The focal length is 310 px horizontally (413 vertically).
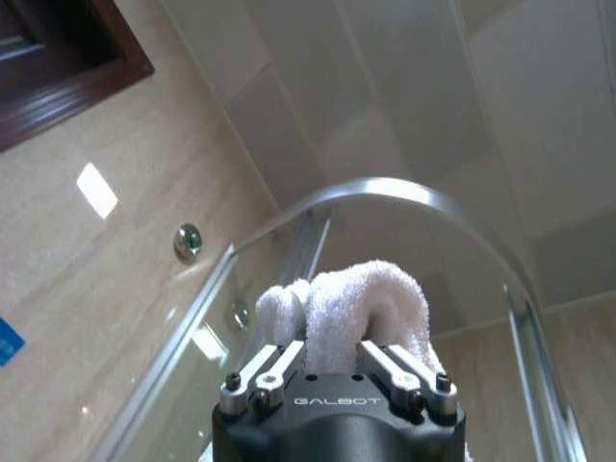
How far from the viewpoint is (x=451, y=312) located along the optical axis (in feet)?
4.453

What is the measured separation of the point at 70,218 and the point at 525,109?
1300 millimetres

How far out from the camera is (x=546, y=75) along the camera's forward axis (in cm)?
90.5

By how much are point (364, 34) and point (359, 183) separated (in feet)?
1.330

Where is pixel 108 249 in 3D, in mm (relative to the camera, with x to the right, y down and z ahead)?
(-539, 27, 835)

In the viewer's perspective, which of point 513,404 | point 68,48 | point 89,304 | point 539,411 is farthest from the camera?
point 513,404

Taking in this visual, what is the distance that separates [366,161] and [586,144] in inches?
26.66

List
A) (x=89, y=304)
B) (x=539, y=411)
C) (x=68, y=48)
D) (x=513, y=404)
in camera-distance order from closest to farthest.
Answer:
(x=539, y=411), (x=89, y=304), (x=68, y=48), (x=513, y=404)

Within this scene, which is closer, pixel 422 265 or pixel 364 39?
pixel 364 39

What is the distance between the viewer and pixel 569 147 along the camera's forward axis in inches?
37.87

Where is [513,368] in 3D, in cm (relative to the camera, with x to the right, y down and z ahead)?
(77.2, 37.5, 118.0)

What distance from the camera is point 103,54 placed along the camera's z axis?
40.05 inches

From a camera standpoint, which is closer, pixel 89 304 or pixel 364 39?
pixel 89 304

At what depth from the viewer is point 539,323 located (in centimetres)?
82.8

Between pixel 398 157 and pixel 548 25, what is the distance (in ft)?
1.623

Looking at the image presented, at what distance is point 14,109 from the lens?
750mm

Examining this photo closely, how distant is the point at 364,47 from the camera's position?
1038 millimetres

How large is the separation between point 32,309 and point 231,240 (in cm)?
61.8

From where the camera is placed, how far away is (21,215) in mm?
702

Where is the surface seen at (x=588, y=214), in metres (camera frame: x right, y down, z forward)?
(0.918, -0.055, 1.023)

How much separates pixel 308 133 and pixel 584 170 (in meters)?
0.919

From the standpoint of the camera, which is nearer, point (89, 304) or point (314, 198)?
point (89, 304)

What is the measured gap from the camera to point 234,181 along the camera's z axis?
50.78 inches
